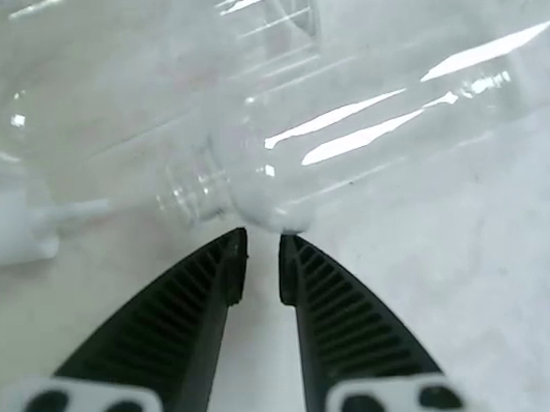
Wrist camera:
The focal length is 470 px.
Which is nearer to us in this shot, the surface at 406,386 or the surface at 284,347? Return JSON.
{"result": "surface at 406,386"}
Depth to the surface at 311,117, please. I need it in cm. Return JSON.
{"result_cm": 14.4}
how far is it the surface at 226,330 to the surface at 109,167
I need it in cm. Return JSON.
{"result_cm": 6.2}
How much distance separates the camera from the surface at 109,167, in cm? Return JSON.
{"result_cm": 14.5}
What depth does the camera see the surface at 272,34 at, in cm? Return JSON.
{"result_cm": 14.7}
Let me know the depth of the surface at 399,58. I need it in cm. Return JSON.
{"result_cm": 14.6}
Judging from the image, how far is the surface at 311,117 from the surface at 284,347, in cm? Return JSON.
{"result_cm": 7.1}
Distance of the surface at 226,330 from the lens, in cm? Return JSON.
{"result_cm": 14.3}
